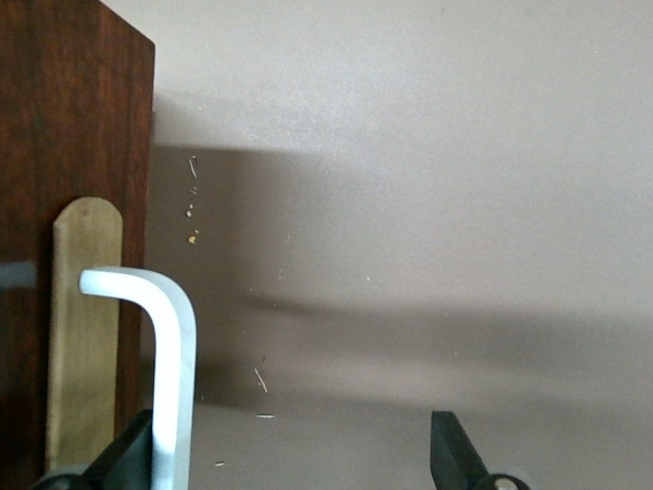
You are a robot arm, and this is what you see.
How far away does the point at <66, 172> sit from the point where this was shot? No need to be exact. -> 0.14 meters
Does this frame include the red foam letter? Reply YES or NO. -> NO
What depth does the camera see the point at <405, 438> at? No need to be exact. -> 0.28 meters
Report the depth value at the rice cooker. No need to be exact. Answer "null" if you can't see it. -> null
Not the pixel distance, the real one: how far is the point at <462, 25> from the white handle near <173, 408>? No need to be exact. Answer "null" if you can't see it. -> 0.25 meters
